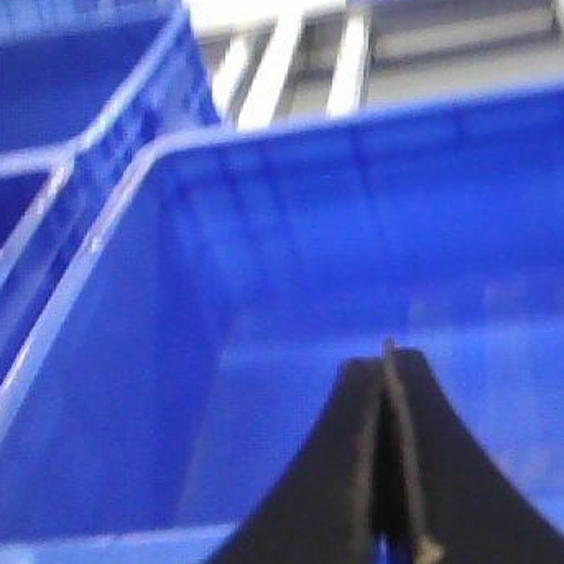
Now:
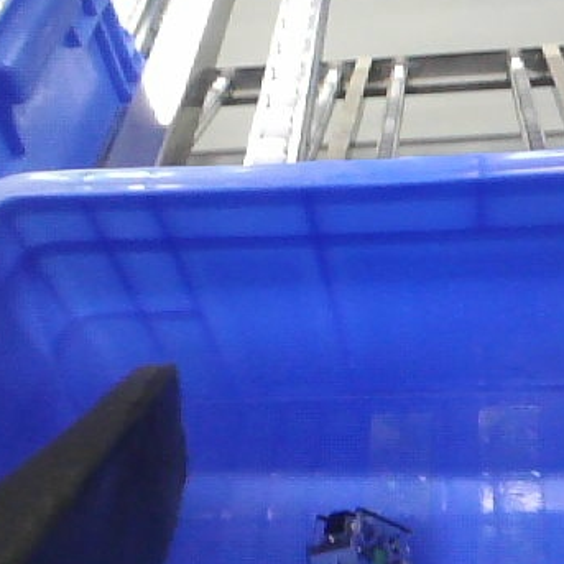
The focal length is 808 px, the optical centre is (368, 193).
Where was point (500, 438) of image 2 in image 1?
[499, 312]
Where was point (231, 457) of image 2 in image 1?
[313, 341]
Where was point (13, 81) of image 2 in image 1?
[158, 116]
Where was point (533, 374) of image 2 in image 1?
[517, 265]
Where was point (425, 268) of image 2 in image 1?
[430, 178]
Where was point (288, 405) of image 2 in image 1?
[350, 310]
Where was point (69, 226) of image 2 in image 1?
[207, 165]
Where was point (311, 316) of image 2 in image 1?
[361, 226]
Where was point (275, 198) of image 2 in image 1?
[332, 131]
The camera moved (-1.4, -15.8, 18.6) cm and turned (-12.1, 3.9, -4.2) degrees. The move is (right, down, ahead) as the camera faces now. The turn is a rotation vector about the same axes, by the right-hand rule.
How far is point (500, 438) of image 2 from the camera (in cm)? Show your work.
Match in image 1: (499, 312)
Lens distortion: small
With the camera's turn undone = (499, 312) rotated by (12.1, -3.9, 4.2) degrees = (439, 147)
Parallax in y = 147 - 438 = -291 px
Pixels from centre = 147 - 193 = -46 px
Depth = (focal length * move down - pixels from centre * move ahead) / parallax = (808 * (-15.8) - (-46) * 18.6) / (-291) = (-12766.4 - (-855.6)) / (-291) = -11910.8 / (-291) = 40.9 cm
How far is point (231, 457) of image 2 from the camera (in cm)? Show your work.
Match in image 1: (313, 341)
Lens distortion: small
With the camera's turn undone = (313, 341) rotated by (12.1, -3.9, 4.2) degrees = (254, 163)
Parallax in y = 163 - 457 = -294 px
Pixels from centre = 163 - 193 = -30 px
Depth = (focal length * move down - pixels from centre * move ahead) / parallax = (808 * (-15.8) - (-30) * 18.6) / (-294) = (-12766.4 - (-558)) / (-294) = -12208.4 / (-294) = 41.5 cm
